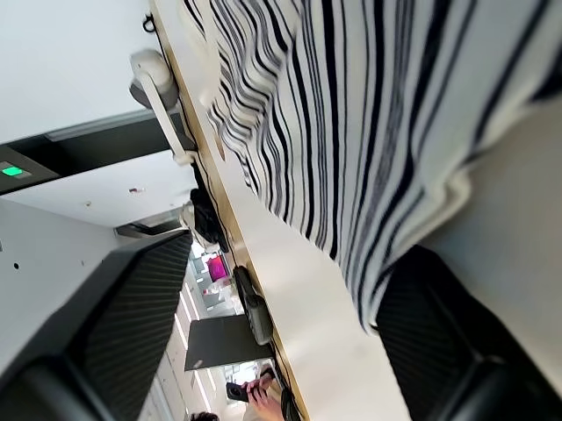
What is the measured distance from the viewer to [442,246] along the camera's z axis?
70 millimetres

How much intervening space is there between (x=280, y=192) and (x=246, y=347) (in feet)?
2.484

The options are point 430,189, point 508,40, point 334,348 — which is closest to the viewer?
point 508,40

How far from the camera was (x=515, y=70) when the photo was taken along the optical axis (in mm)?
45

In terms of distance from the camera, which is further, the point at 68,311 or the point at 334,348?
the point at 334,348

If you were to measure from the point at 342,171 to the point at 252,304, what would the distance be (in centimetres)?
44.6

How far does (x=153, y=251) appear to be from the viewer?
7.2cm

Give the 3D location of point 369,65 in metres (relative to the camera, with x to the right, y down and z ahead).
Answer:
(0.023, -0.042, 0.070)

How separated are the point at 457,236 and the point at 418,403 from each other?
4.3 centimetres

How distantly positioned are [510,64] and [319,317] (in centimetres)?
18.8

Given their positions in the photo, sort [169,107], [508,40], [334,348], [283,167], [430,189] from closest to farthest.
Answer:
[508,40], [430,189], [283,167], [334,348], [169,107]

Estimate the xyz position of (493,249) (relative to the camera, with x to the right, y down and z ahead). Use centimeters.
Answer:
(4.9, 0.6, 6.1)

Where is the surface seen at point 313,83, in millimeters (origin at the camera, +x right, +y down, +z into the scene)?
(11, -49, 92)

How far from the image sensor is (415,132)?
6.5 centimetres

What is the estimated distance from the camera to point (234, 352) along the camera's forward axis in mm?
766

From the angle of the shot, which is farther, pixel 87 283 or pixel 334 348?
pixel 334 348

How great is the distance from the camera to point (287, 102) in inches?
4.34

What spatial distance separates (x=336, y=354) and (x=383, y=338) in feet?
0.435

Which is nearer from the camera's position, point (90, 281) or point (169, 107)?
point (90, 281)

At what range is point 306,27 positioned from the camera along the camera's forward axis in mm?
84

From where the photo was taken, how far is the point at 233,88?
153 millimetres

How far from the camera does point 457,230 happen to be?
0.069m
